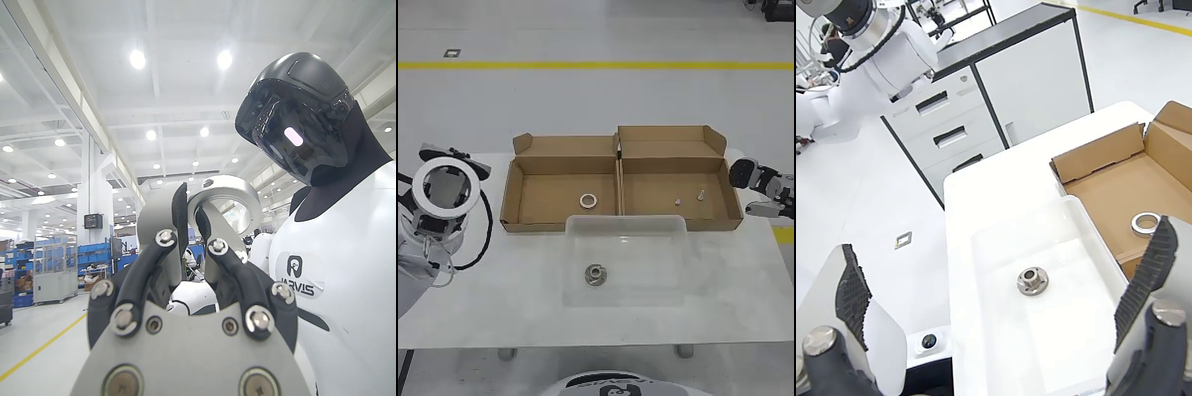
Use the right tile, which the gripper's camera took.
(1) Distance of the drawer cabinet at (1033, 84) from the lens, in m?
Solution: around 1.10 m
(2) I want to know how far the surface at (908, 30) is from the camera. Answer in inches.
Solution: around 18 in
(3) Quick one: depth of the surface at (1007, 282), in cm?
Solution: around 54 cm
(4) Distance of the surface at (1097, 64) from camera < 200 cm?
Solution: no
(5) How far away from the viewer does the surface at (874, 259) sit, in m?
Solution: around 1.94 m
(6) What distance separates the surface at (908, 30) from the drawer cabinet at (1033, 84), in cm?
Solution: around 70 cm
